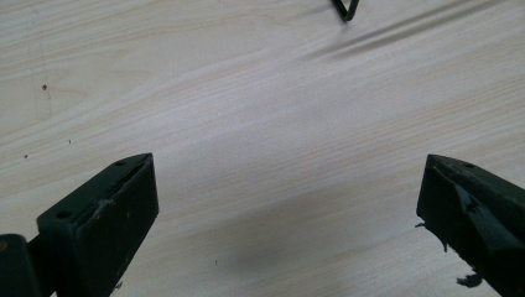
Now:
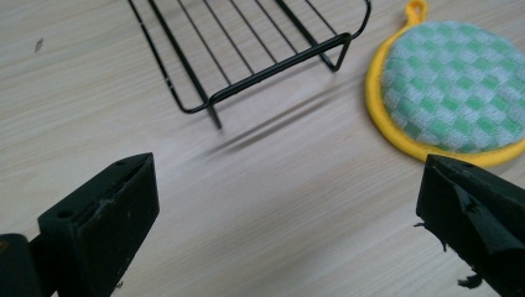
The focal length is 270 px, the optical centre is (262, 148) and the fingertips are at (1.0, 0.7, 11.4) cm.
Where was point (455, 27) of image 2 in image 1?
out of view
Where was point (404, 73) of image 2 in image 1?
out of view
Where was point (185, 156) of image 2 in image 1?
[301, 50]
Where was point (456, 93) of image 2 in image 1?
out of view
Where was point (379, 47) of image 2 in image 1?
out of view
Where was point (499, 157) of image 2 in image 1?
out of view
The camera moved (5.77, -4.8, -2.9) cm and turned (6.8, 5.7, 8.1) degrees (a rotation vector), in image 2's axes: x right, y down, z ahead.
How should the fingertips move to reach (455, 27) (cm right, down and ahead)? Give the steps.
Match in image 1: out of view, so can't triangulate
Depth ≈ 20.4 cm
Right of the camera ≈ 14.7 cm
Down from the camera ≈ -9.3 cm
Offset = (right, down, depth) - fingertips = (14.7, -9.3, 20.4) - (1.0, 0.7, 11.4) = (13.7, -10.0, 9.0) cm
Between the fingers? no
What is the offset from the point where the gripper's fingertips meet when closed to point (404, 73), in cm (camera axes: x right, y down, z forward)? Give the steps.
Match in image 1: out of view, so can't triangulate
Depth ≈ 18.6 cm
Right of the camera = (x - centre x) · depth / focal length = (404 - 262) · 18.6 / 270 = 9.8 cm
Down from the camera = (y - centre y) · depth / focal length = (73 - 148) · 18.6 / 270 = -5.2 cm
Offset = (right, down, depth) - fingertips = (9.8, -5.2, 18.6) - (1.0, 0.7, 11.4) = (8.8, -5.9, 7.2) cm
Between the fingers? no
